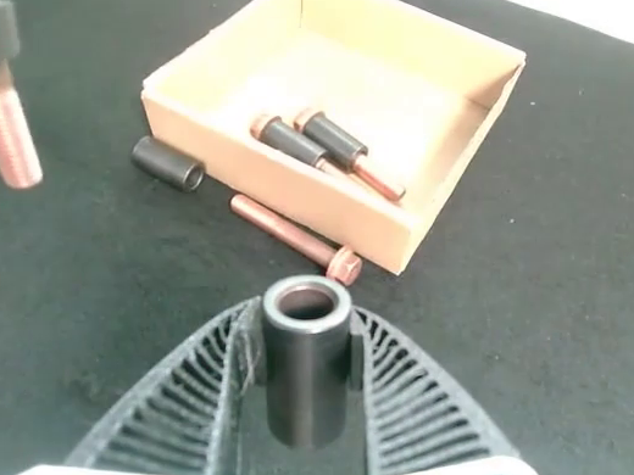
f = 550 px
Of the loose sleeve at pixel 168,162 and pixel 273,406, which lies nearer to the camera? pixel 273,406
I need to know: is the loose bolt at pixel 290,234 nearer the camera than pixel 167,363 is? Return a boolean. false
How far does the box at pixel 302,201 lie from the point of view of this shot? 26.7cm
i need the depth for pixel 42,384 22.8cm
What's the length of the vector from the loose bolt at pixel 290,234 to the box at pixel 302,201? 1.8cm
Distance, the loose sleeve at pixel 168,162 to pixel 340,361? 19.4cm
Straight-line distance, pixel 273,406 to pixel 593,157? 28.0cm
